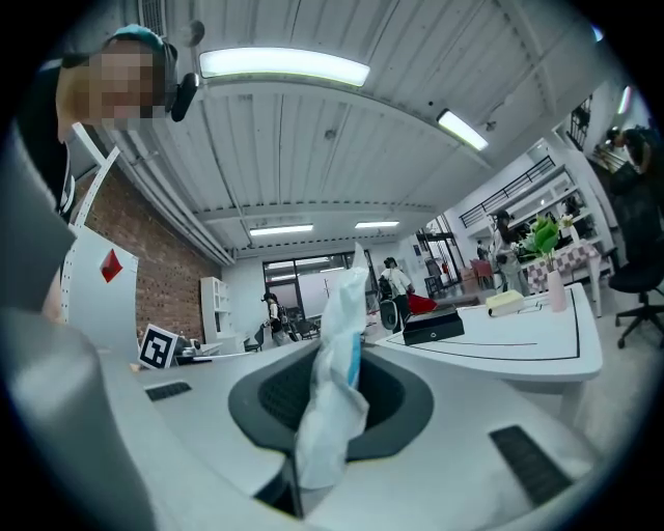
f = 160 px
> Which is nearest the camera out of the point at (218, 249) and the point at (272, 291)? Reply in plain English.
In the depth comparison of the point at (218, 249) and the point at (272, 291), the closer one is the point at (218, 249).
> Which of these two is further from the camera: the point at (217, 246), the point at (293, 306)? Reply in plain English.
Between the point at (217, 246) and the point at (293, 306), the more distant from the lens is the point at (293, 306).
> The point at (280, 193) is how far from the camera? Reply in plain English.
The point at (280, 193) appears at a camera distance of 2.47 metres.
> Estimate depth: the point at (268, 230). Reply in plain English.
The point at (268, 230) appears at a camera distance of 2.78 metres.
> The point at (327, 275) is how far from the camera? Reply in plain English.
Measured from the camera, the point at (327, 275) is 4.94 metres away.
